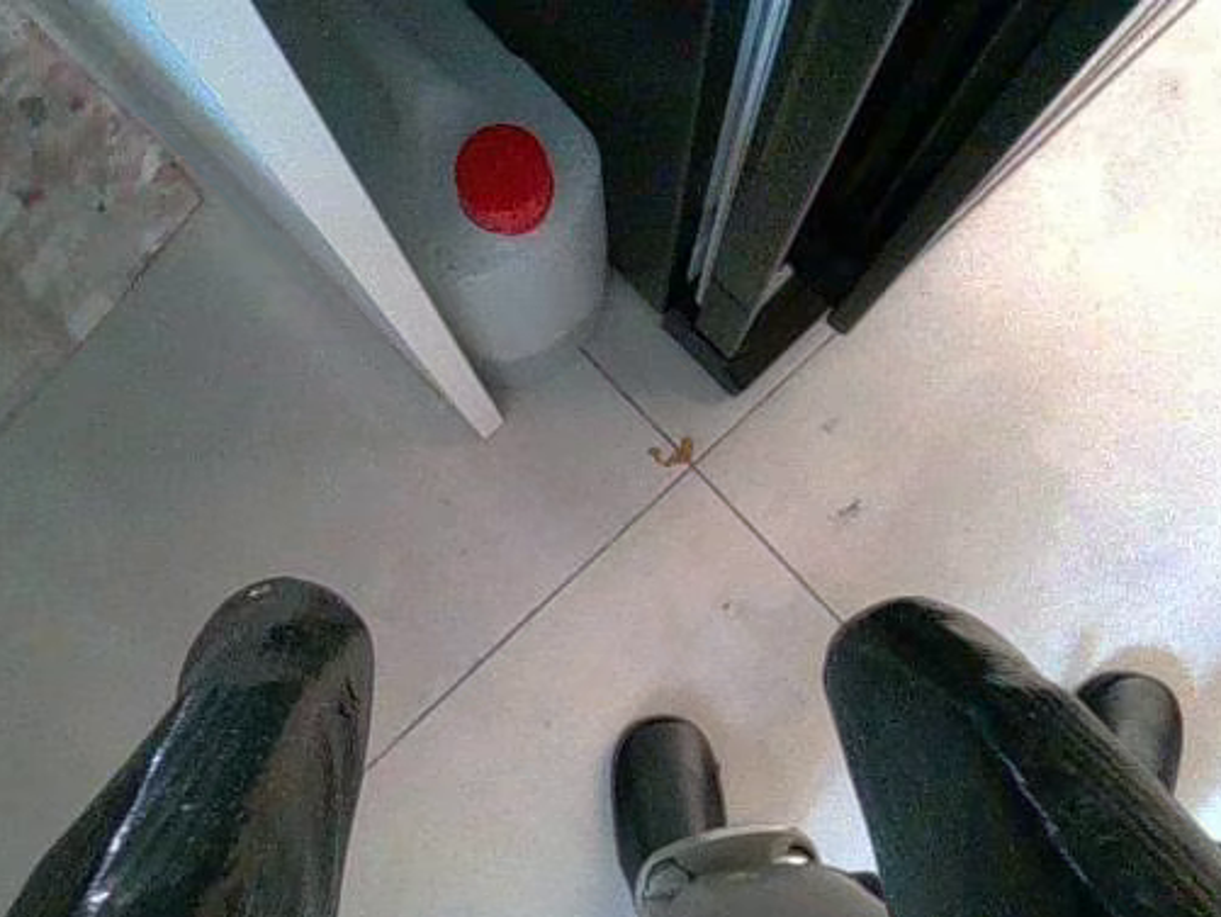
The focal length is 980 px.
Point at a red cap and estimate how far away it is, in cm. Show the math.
Pixel: (504, 181)
Edge pixels: (504, 125), (504, 232)
Size in the image = 232 - 125 = 107 px
Real size ~ 4.6 cm
Depth = focal length * real size / size in the image = 980 * 4.6 / 107 = 42.1 cm
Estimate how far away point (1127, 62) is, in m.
0.627
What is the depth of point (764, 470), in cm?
64.7
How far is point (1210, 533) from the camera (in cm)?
61.7
